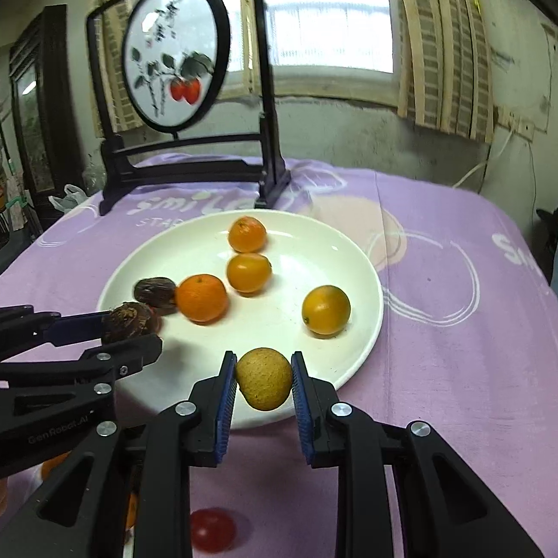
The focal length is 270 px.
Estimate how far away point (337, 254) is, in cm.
25.8
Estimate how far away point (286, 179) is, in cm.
42.1
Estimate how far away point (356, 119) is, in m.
0.751
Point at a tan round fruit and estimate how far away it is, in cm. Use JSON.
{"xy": [264, 379], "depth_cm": 10.2}
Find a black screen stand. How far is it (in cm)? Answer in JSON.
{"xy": [194, 170], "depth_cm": 41.5}
